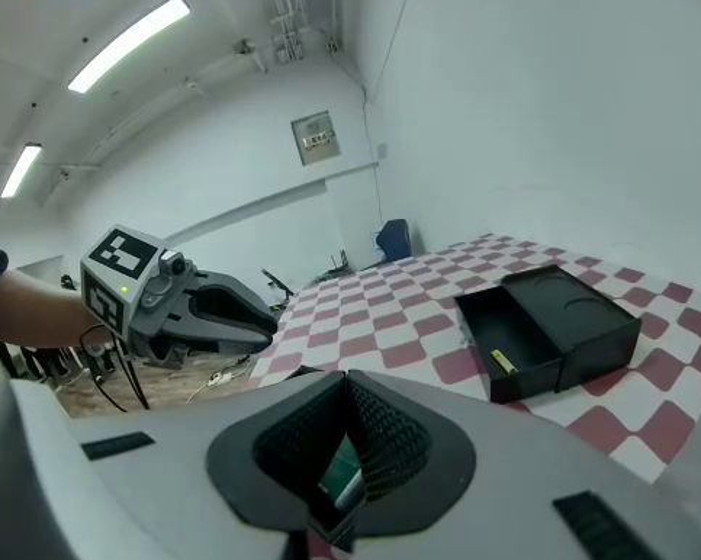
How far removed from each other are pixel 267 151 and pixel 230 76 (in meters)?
1.193

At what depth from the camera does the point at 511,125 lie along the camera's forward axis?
22.91 inches

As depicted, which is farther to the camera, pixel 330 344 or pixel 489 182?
pixel 489 182

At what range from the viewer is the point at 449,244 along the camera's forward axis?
1.523m

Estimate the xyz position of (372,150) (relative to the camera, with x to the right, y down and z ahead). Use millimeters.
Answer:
(264, -1544, 2346)

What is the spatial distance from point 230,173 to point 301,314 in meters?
2.527

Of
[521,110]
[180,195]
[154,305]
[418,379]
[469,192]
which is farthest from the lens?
[180,195]

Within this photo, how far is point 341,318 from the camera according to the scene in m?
0.648

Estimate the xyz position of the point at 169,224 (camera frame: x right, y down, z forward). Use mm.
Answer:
(-2551, -748, 2487)

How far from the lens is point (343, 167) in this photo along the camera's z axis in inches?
94.83

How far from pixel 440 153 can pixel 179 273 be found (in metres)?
1.449

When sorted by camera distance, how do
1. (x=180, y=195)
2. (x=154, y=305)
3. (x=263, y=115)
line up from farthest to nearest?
1. (x=180, y=195)
2. (x=263, y=115)
3. (x=154, y=305)

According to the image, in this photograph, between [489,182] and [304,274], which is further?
[304,274]

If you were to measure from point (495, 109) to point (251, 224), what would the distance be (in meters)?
2.725

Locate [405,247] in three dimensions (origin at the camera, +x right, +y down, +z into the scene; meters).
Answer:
(0.523, -0.306, 2.022)

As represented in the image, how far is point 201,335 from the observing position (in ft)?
0.562

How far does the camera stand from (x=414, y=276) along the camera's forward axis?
31.04 inches

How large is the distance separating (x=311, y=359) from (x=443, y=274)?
0.510 meters

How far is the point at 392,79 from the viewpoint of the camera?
4.317 ft

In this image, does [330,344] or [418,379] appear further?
[330,344]

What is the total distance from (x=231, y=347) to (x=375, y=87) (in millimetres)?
2546

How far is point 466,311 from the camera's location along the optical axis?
453 mm

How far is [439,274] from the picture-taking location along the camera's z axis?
732 millimetres
